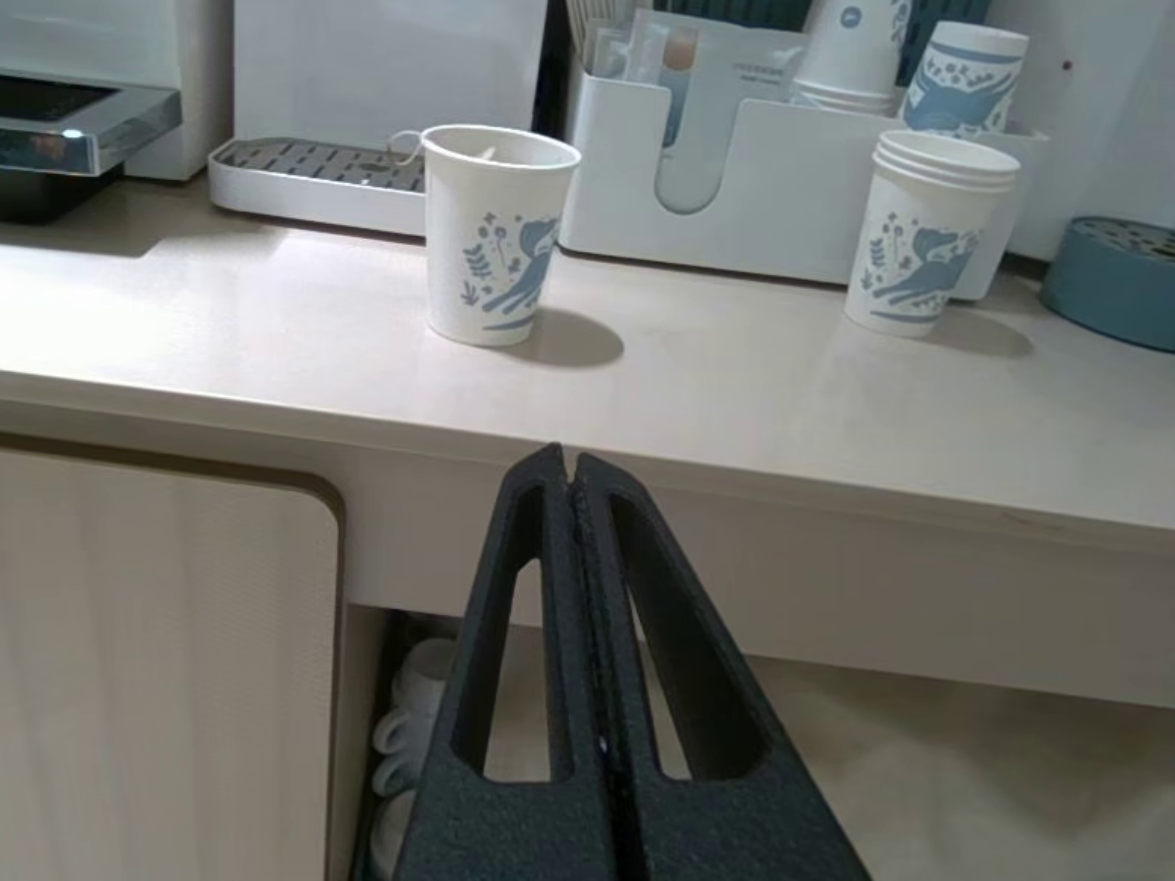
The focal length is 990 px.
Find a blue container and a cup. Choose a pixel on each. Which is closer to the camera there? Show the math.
Blue container: at (1153, 284), depth ≈ 59.6 cm
Cup: at (944, 179), depth ≈ 51.7 cm
Depths: 51.7 < 59.6
Answer: cup
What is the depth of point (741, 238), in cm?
60.5
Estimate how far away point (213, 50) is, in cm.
61.1
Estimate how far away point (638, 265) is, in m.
0.614
